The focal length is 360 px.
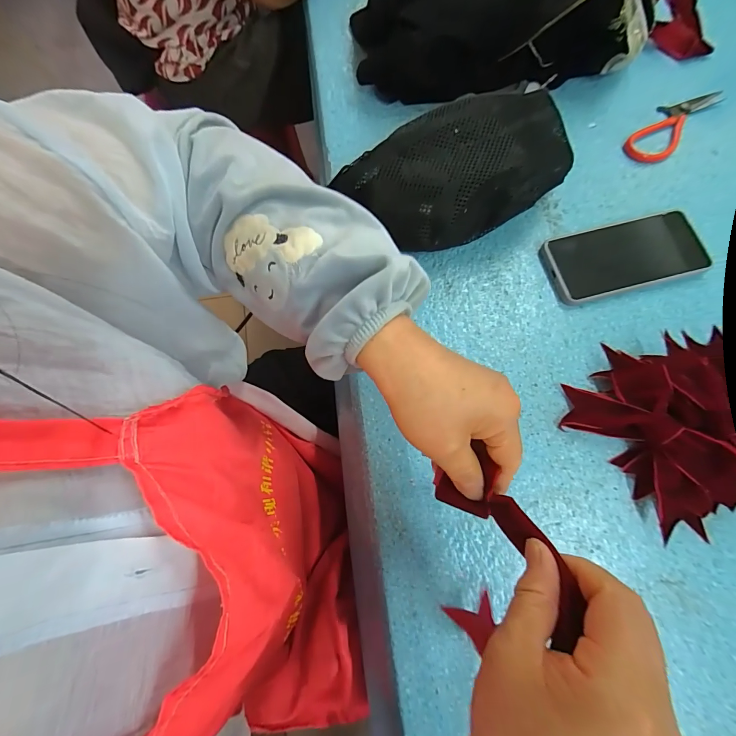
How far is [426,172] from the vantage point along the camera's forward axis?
329 millimetres

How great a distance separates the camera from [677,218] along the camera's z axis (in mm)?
395

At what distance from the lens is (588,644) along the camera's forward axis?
15.0 cm

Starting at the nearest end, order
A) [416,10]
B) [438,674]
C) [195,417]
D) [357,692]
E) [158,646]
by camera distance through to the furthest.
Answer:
[158,646] → [195,417] → [438,674] → [357,692] → [416,10]

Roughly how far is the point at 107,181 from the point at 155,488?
171mm

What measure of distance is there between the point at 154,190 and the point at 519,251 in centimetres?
34.6

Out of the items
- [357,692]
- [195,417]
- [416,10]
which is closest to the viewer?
[195,417]

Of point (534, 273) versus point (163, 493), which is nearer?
point (163, 493)

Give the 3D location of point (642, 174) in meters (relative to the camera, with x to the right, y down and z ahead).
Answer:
(0.319, -0.225, 0.423)

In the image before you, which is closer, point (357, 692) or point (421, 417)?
point (421, 417)

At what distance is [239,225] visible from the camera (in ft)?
0.760

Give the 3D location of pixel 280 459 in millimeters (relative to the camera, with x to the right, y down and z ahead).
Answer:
(-86, 89, 356)

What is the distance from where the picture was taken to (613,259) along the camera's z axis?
1.244ft

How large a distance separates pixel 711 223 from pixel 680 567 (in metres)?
0.358

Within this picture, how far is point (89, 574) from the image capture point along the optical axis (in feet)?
0.543

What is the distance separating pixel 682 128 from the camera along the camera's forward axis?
1.433ft

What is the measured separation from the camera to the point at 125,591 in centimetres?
17.9

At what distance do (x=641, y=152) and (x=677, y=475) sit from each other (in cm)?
37.2

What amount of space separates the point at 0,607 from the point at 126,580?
0.048 metres

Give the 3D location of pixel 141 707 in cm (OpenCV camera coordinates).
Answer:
(-10.9, 16.4, 17.6)

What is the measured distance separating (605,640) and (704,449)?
23.6 centimetres

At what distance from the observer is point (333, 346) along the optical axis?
8.64 inches

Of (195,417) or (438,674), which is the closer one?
(195,417)
